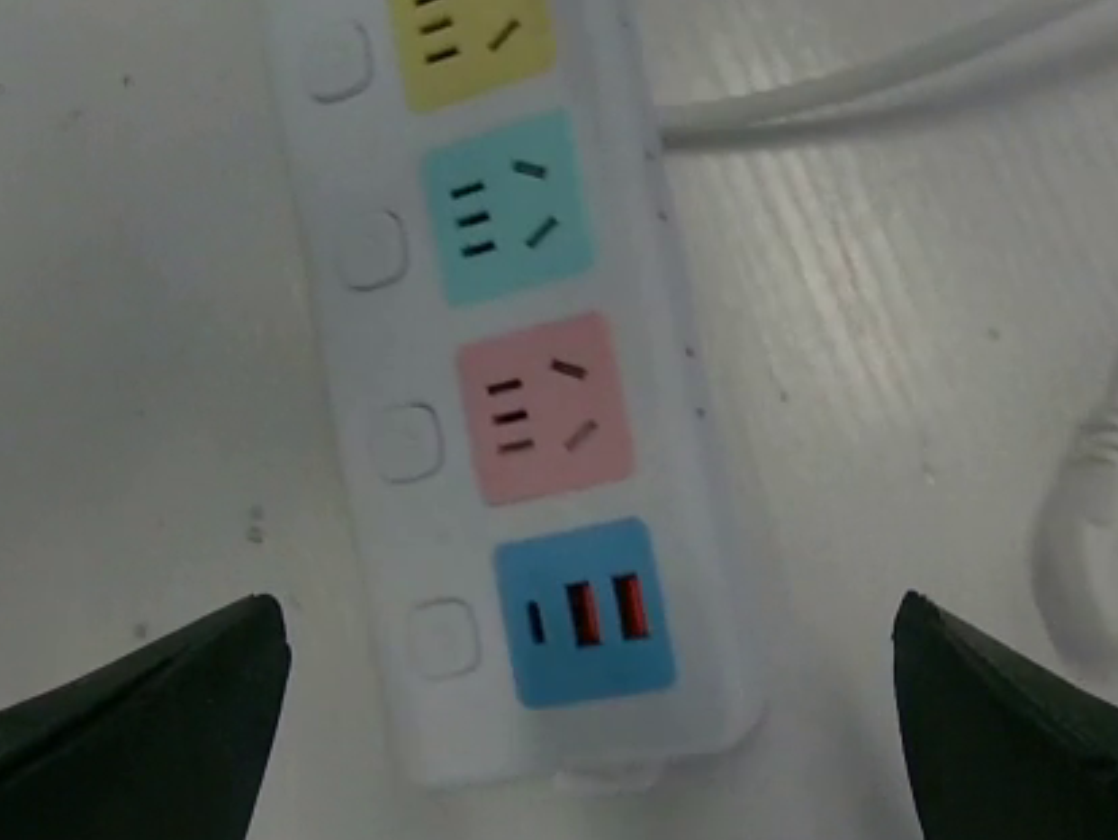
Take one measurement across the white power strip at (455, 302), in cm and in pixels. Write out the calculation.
True size ≈ 8.0 cm
Endpoints: (321, 327), (682, 262)
Size in pixels = √((682 - 321)² + (327 - 262)²) = 367 px
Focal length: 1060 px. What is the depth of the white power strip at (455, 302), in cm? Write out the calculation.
Distance = focal length · true size / size in pixels = 1060 · 8.0 / 367 = 23.1 cm
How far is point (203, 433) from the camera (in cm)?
26.4
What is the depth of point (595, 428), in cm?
21.5
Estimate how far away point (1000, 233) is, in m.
0.236
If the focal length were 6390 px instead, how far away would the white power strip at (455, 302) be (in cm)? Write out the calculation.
Distance = focal length · true size / size in pixels = 6390 · 8.0 / 367 = 139.3 cm
